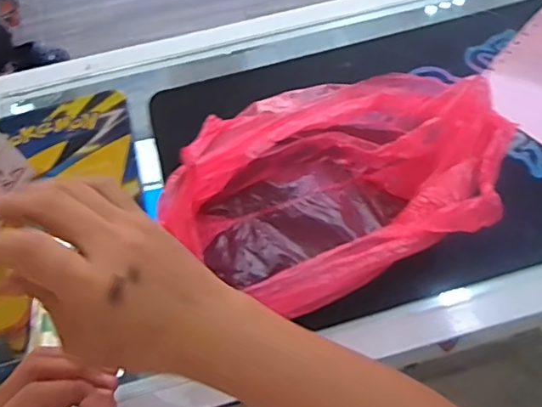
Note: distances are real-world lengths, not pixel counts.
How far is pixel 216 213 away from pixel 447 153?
0.227 meters

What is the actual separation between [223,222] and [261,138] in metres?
0.096

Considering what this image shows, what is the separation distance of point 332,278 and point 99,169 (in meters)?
0.275

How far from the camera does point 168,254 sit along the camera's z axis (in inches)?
12.27

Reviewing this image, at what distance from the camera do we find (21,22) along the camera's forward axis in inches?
75.38

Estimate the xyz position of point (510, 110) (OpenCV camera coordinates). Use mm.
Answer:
(274, -109, 608)

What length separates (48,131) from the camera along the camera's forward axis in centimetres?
59.0

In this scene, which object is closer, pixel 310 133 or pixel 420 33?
pixel 310 133

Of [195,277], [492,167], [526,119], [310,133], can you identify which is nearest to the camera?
[195,277]

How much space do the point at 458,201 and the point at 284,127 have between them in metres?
0.172

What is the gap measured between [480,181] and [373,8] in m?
0.316

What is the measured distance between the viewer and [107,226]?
30.1 centimetres

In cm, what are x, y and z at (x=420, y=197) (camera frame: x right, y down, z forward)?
(12.7, -0.8, 46.2)

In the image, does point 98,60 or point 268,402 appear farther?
point 98,60

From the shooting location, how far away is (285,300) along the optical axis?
0.454 metres

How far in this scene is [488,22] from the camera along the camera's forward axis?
0.698 meters

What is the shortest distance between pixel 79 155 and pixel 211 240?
7.06 inches

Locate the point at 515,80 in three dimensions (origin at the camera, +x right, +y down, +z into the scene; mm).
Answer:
(277, -143, 597)

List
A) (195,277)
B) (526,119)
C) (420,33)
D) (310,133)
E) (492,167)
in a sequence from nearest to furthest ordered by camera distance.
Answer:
(195,277)
(492,167)
(310,133)
(526,119)
(420,33)

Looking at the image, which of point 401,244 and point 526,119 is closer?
point 401,244

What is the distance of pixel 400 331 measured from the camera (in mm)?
528

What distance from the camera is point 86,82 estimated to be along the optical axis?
620 mm

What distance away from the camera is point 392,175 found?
0.545 meters
